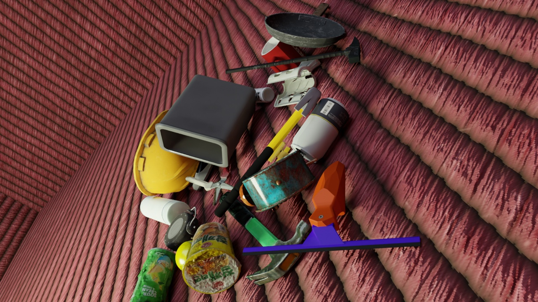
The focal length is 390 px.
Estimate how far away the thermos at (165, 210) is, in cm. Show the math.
Edge pixels: (143, 199), (188, 210)
Actual span across the view ~ 12.5 cm
Span in the image = sqrt((188 - 143)**2 + (210 - 199)**2) = 46 px
Depth = focal length * actual span / span in the image = 390 * 12.5 / 46 = 106.0 cm
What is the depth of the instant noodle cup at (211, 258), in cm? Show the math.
Edge pixels: (211, 222), (211, 293)
Actual span across the view ~ 13.3 cm
Span in the image = 293 - 222 = 71 px
Depth = focal length * actual span / span in the image = 390 * 13.3 / 71 = 73.1 cm
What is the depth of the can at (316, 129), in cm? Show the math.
Edge pixels: (340, 102), (303, 157)
Actual span across the view ~ 12.3 cm
Span in the image = sqrt((340 - 303)**2 + (157 - 102)**2) = 66 px
Depth = focal length * actual span / span in the image = 390 * 12.3 / 66 = 72.7 cm
